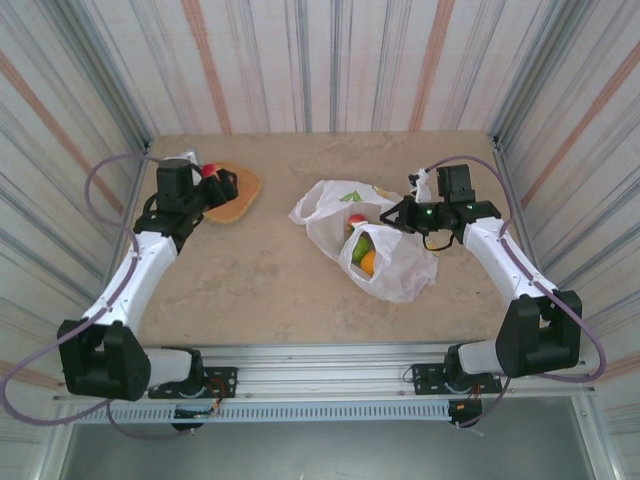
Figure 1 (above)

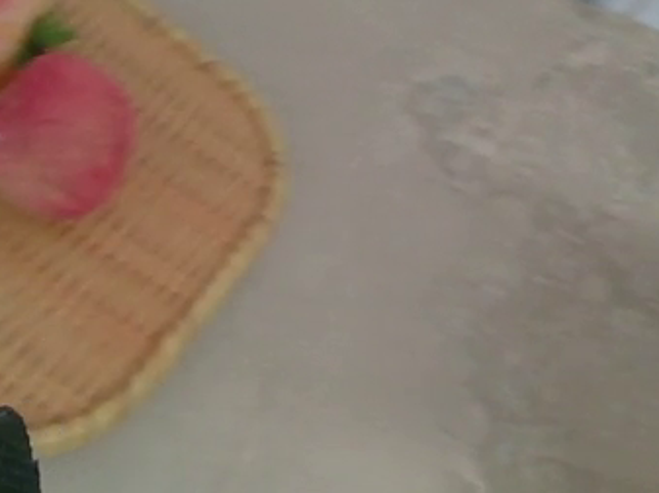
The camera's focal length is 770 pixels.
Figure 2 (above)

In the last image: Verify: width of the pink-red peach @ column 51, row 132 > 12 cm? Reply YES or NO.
NO.

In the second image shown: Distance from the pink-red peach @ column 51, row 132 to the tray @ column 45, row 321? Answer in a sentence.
A string stretched from the tray @ column 45, row 321 to the pink-red peach @ column 51, row 132 would measure 7.3 cm.

